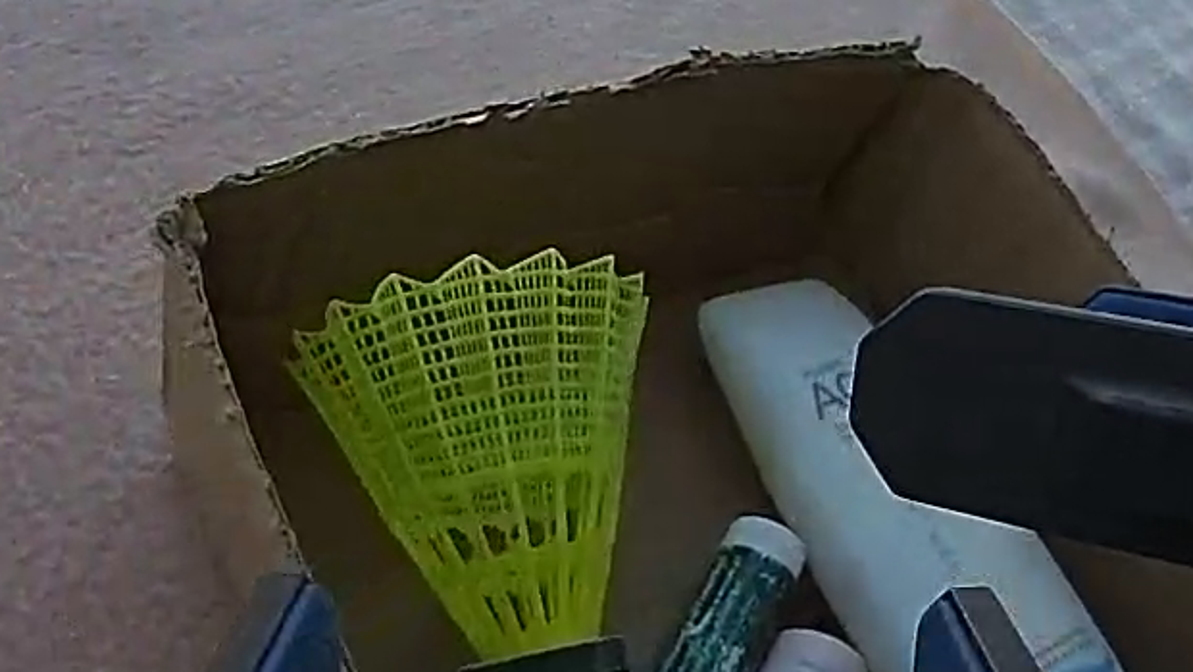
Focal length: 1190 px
<question>Would rotating the camera to the left push the cardboard box at (872, 176) further from the centre of view?</question>
<answer>Yes</answer>
<question>Splitting the image down the middle, would the left piece hold less or more of the cardboard box at (872, 176) than the right piece?</question>
<answer>Less</answer>
